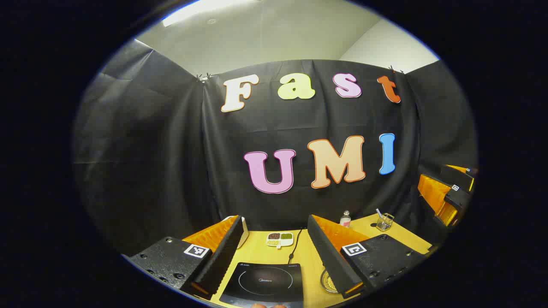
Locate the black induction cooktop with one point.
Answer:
(265, 282)

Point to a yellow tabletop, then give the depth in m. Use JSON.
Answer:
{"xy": [308, 256], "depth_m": 0.453}

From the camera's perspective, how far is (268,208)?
0.770m

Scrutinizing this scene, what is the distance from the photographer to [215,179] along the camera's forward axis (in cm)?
80.1

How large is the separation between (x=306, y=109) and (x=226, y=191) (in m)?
0.754

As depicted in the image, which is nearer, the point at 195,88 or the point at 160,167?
the point at 160,167

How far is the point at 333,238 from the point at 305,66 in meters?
1.041

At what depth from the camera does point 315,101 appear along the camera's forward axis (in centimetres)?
74.2

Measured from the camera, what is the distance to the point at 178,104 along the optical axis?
61.8 centimetres

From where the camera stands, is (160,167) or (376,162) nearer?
(160,167)

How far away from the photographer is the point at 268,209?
77.1cm

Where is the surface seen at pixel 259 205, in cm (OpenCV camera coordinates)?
(-8.4, 34.6, 77.7)

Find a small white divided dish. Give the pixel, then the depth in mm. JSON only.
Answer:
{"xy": [279, 238], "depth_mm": 625}

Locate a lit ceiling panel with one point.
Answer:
(205, 12)

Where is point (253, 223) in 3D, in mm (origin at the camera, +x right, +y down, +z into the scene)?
(-130, 496, 777)

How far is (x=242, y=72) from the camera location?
0.819 m

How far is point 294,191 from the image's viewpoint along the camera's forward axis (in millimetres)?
751

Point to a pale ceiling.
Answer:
(265, 30)

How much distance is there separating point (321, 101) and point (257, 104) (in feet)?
1.305

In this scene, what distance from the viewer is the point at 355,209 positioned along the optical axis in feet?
2.239

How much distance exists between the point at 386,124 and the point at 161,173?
51.59 inches

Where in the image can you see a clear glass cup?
(384, 222)
